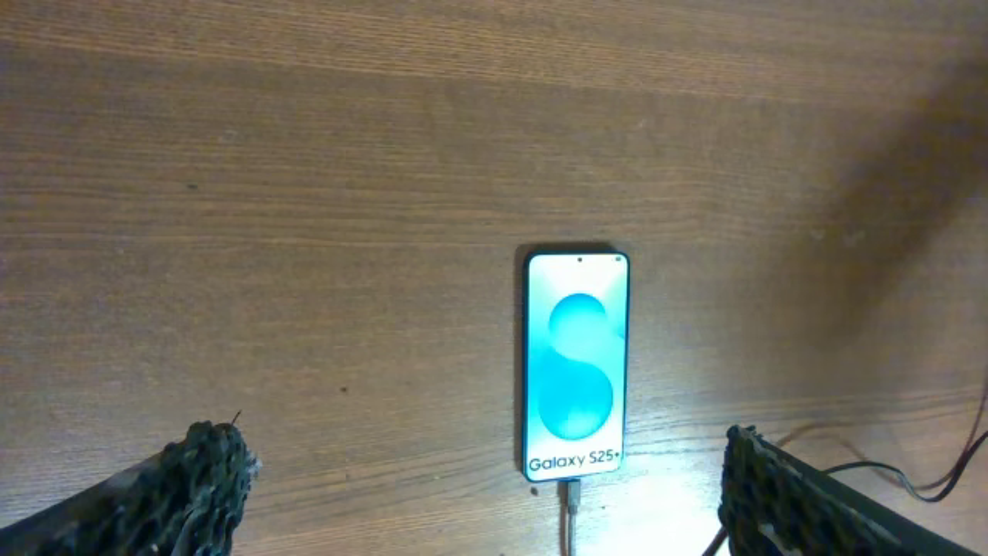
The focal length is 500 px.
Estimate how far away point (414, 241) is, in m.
0.314
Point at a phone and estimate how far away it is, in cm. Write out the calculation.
Location: (578, 283)
Endpoints: (573, 477), (577, 253)
Apparent span = sqrt((577 - 573)^2 + (477 - 253)^2) = 224 px
True span ≈ 15.7 cm
Depth = focal length * true span / apparent span = 500 * 15.7 / 224 = 35.0 cm
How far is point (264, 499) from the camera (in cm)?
30.2
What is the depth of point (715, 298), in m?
0.381
